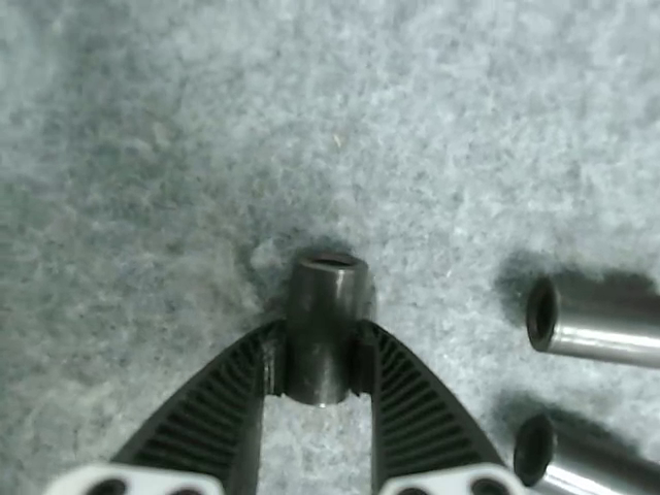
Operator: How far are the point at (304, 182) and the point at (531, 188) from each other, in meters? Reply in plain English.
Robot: From the point at (304, 182) to the point at (531, 188) it is 0.056 metres.
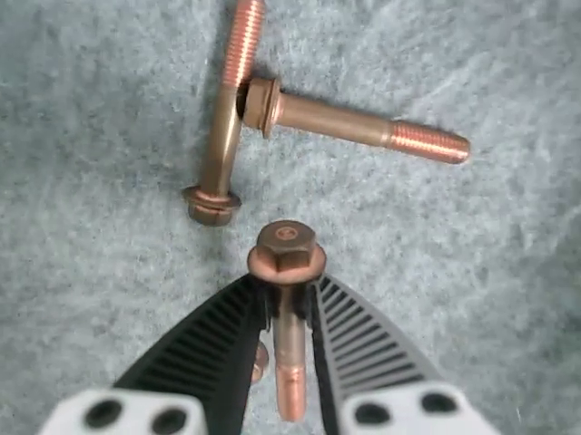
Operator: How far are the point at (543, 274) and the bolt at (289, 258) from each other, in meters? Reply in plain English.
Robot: From the point at (543, 274) to the bolt at (289, 258) it is 0.108 metres.
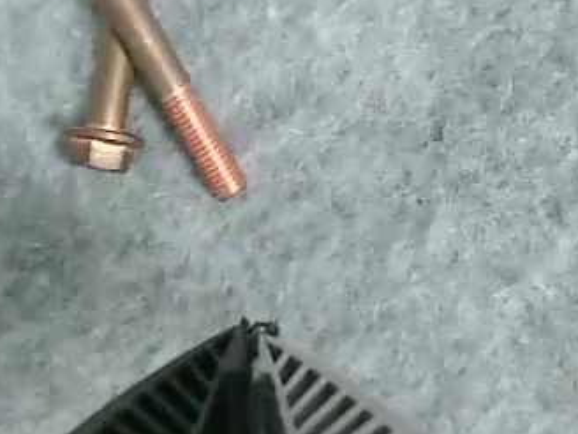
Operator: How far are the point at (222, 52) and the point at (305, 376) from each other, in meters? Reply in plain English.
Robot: From the point at (222, 52) to the point at (305, 376) it is 0.107 metres.
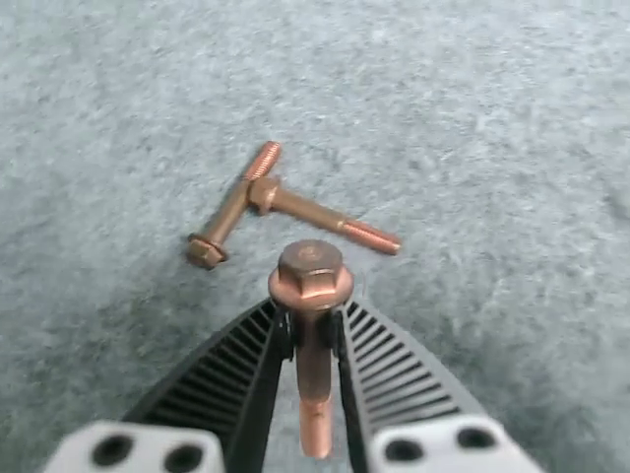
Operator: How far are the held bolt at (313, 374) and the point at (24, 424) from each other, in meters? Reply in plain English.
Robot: From the held bolt at (313, 374) to the point at (24, 424) it is 0.127 metres.
